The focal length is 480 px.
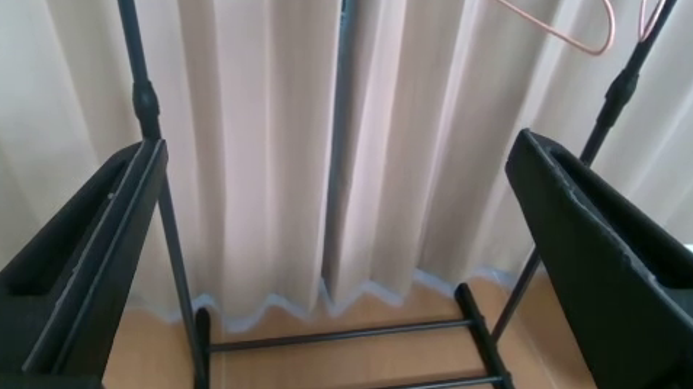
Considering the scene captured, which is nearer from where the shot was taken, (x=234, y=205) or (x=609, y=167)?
(x=234, y=205)

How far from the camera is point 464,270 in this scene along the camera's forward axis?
1389mm

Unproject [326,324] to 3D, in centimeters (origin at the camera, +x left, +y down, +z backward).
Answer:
(6.1, 36.3, -135.0)

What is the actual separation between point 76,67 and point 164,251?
503mm

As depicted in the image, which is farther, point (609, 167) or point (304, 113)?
point (609, 167)

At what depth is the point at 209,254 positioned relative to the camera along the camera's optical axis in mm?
1160

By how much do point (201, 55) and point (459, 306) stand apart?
3.377 feet

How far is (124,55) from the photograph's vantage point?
775mm

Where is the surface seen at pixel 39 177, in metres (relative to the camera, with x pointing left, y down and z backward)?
(0.623, -0.033, -0.904)

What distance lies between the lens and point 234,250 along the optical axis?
1.124 m

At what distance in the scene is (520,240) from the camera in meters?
1.391

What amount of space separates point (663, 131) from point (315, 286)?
2.972ft

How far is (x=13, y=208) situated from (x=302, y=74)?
71.7 centimetres

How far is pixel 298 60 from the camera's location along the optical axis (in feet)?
2.787

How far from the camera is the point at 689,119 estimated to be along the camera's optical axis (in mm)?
1159

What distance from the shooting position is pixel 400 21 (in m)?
0.858

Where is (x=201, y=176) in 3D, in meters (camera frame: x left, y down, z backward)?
(0.313, -0.040, -0.994)

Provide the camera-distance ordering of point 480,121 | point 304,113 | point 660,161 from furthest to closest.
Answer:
1. point 660,161
2. point 480,121
3. point 304,113

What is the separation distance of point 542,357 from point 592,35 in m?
0.837

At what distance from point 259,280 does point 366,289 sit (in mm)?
334

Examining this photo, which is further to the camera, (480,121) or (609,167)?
(609,167)

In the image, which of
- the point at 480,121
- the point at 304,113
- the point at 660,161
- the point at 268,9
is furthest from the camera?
the point at 660,161

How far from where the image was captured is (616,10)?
3.069 feet
